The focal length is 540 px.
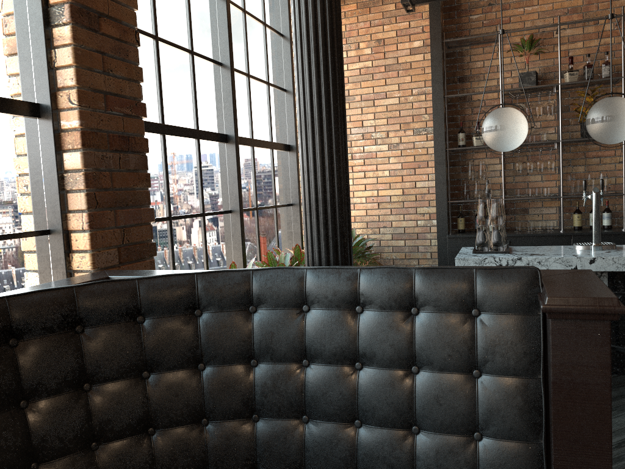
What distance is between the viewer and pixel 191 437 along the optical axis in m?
1.71

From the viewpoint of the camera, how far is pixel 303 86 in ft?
7.06

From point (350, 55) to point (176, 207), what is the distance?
3556 millimetres

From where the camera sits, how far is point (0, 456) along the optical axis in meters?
1.43

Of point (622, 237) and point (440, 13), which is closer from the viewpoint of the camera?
point (622, 237)

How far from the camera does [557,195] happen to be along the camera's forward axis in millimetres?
5777

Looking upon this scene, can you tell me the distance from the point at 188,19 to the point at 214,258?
1.60 m

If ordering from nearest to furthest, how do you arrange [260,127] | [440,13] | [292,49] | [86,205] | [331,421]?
[331,421], [86,205], [260,127], [292,49], [440,13]

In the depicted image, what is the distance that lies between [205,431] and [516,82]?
5.44m

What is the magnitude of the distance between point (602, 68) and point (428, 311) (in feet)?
16.4

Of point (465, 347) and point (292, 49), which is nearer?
point (465, 347)

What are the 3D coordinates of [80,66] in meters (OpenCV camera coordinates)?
(-1.02, -0.74, 2.38)

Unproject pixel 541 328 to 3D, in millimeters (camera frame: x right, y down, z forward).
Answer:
(642, 265, 1521)

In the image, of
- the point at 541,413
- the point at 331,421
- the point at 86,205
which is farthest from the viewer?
the point at 86,205

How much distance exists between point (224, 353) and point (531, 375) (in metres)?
0.93

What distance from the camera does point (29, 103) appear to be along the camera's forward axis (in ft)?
7.66

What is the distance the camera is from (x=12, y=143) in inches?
89.4

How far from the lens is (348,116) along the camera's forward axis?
20.4 feet

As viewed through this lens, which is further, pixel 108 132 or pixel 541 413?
pixel 108 132

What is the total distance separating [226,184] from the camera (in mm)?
3988

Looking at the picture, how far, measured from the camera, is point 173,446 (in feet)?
5.54

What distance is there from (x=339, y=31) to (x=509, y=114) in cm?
230

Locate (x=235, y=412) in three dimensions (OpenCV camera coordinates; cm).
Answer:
(-25, 57, 174)
